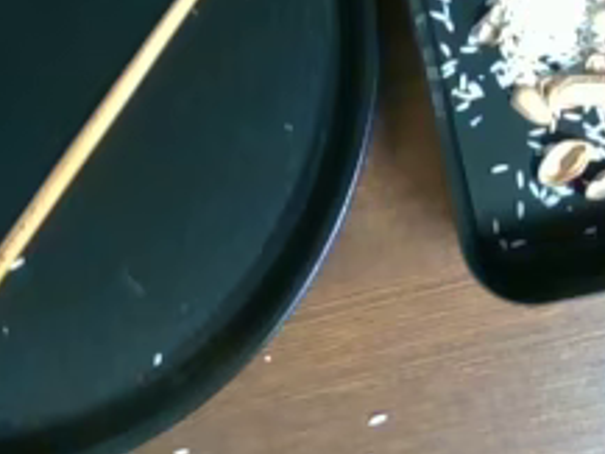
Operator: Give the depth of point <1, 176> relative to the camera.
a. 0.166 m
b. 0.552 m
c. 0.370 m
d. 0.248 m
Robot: c. 0.370 m
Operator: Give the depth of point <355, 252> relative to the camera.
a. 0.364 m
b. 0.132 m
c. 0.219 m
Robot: a. 0.364 m
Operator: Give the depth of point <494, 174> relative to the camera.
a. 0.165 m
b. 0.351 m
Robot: b. 0.351 m
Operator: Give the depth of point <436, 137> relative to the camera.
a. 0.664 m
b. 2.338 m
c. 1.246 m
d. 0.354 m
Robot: d. 0.354 m
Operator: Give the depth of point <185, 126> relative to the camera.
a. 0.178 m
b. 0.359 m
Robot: b. 0.359 m
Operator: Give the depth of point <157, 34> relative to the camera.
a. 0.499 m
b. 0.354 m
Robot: b. 0.354 m
